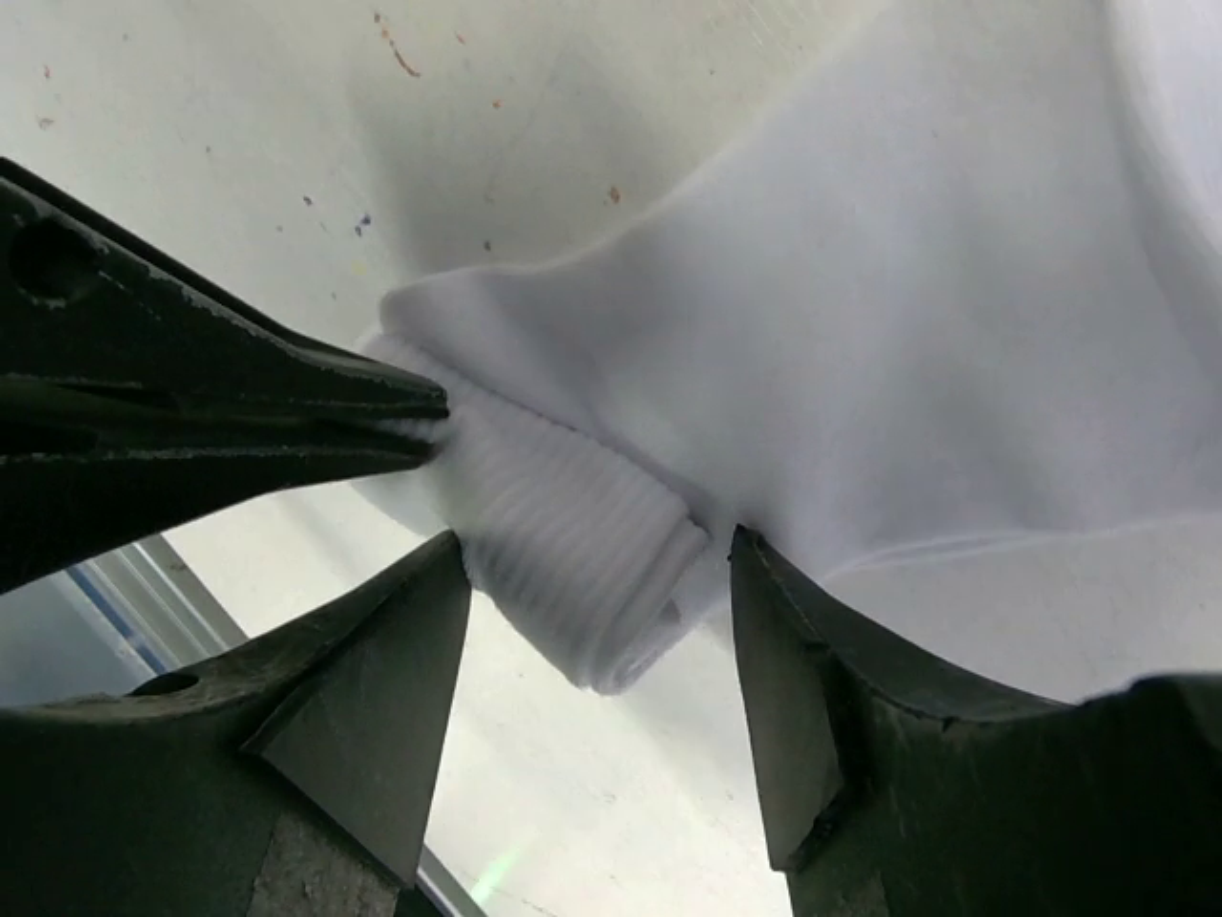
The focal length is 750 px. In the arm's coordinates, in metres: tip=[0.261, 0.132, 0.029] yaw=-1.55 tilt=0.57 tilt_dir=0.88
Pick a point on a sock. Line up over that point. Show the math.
Sock: at (913, 329)
Going straight down, the gripper lands at: (599, 547)
Error right in the image ≈ 0.049 m
Error up in the image ≈ 0.048 m
Image right, in the arm's axes = (cos(yaw), sin(yaw)) = (cos(-1.55), sin(-1.55)) = (0.021, -1.000)
Image up, in the arm's axes = (-sin(yaw), cos(yaw)) = (1.000, 0.021)
Move = error right × image right + error up × image up = 0.049 × (0.021, -1.000) + 0.048 × (1.000, 0.021) = (0.049, -0.048) m
Target = tip + move = (0.261, 0.132) + (0.049, -0.048) = (0.310, 0.084) m
Distance to move = √(0.049² + (-0.048)²) = 0.069 m
Lined up before the move (within 0.02 m)? 0.069 ≥ 0.02, so no
